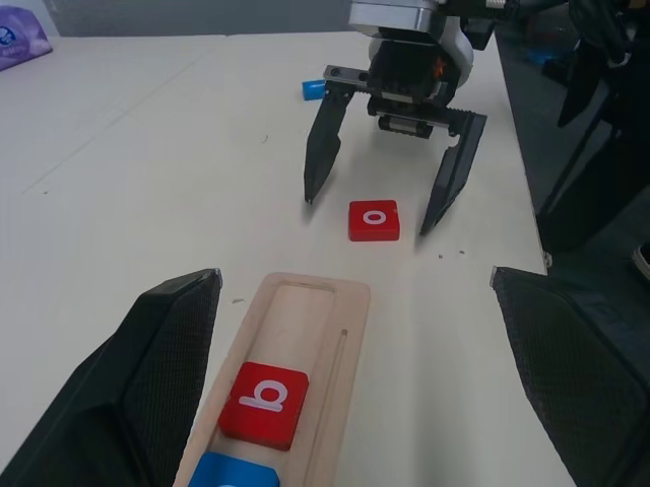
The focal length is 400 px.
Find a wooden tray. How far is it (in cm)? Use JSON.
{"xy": [303, 324], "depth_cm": 20.4}
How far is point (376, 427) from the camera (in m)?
0.17
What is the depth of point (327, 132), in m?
0.26
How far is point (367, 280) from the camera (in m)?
0.23
